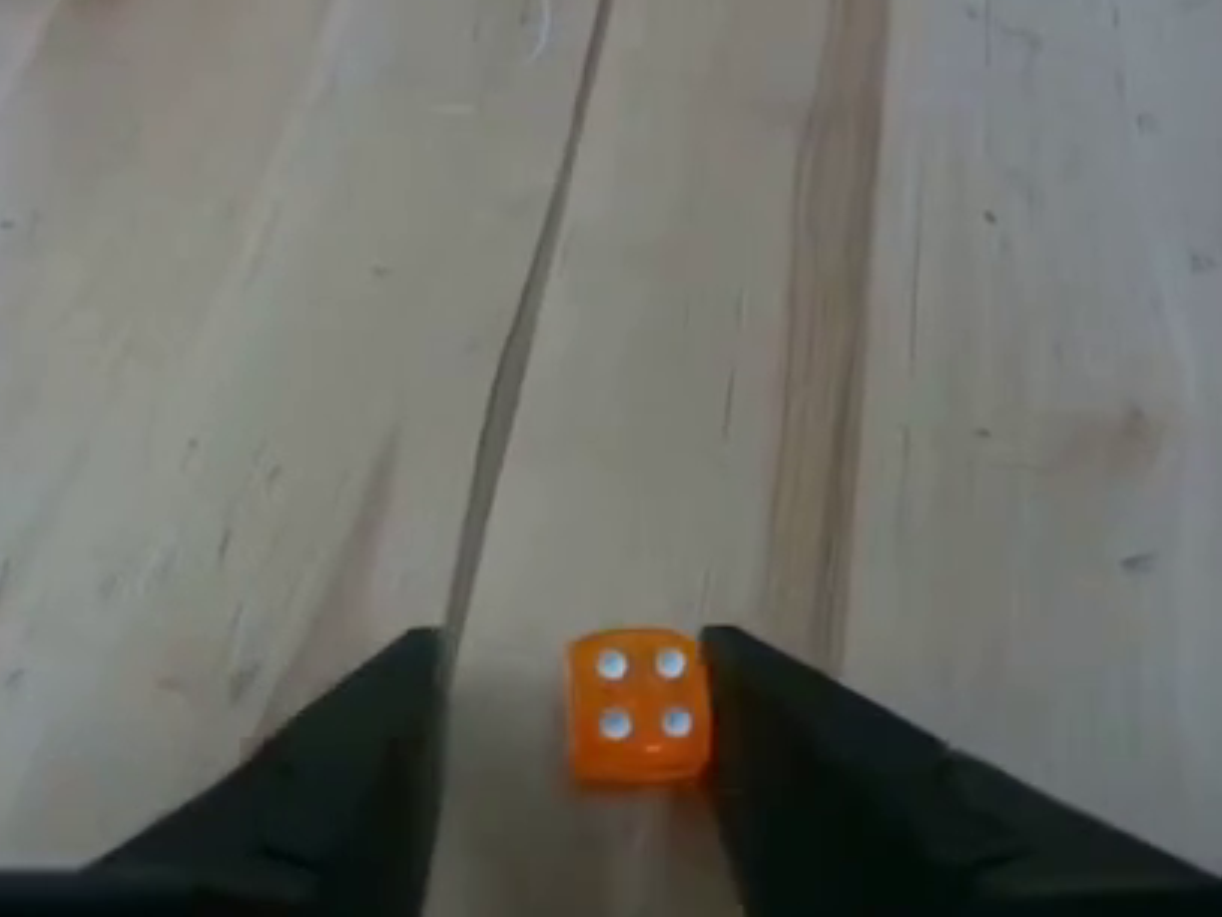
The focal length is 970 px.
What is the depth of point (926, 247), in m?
0.130
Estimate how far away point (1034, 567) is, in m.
0.113
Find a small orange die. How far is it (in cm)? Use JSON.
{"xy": [636, 708], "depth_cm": 10.1}
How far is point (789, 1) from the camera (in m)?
0.148
